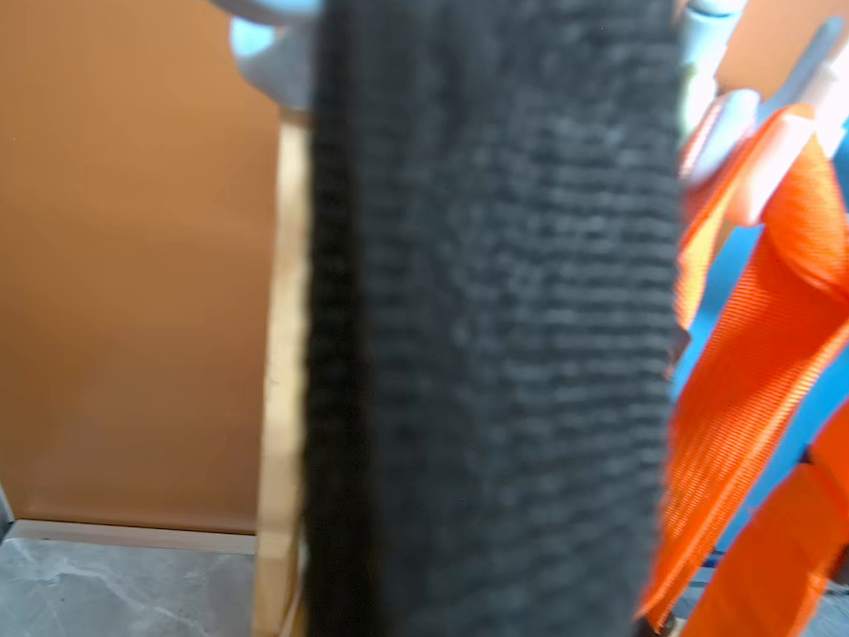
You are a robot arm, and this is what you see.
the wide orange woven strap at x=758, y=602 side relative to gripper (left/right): right
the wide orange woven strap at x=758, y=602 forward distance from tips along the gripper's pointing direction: 51 mm
